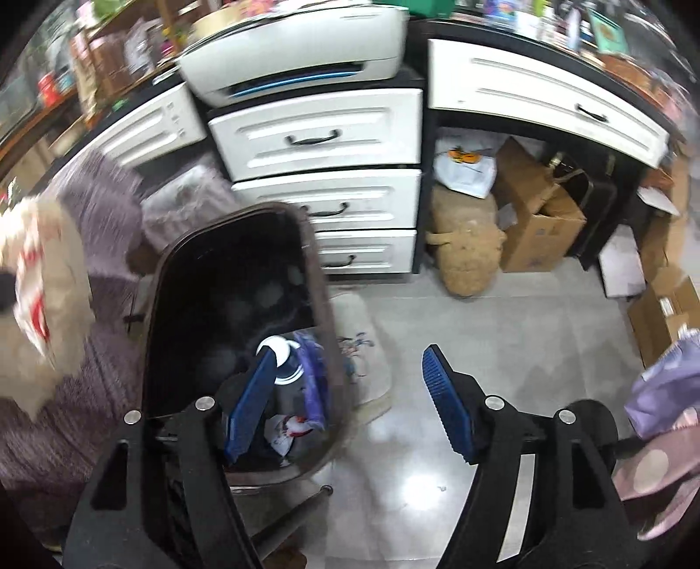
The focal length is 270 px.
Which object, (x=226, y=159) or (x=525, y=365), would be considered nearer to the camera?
(x=226, y=159)

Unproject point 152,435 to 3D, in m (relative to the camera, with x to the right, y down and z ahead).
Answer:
(-0.063, 0.048, 0.058)

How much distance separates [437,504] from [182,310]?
27.44 inches

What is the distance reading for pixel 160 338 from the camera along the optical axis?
24.5cm

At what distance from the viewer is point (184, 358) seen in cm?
28.4

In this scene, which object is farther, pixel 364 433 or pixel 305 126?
pixel 364 433

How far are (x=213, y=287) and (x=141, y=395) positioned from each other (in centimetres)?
20.7

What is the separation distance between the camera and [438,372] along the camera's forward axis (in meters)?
0.097

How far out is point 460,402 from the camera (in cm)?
7.6

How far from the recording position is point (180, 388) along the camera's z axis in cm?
25.5

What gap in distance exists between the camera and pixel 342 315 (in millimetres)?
562

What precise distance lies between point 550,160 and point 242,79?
995 mm

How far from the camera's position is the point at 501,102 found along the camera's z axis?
14.80 inches

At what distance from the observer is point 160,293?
264mm

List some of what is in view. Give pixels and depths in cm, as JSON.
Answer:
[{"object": "dark bin", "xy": [235, 315], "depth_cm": 42.8}]

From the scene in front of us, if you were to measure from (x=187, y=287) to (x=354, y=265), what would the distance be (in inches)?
20.81

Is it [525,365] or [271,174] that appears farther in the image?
[525,365]

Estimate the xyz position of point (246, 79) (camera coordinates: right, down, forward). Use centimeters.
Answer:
(-18.8, -36.6, 35.3)
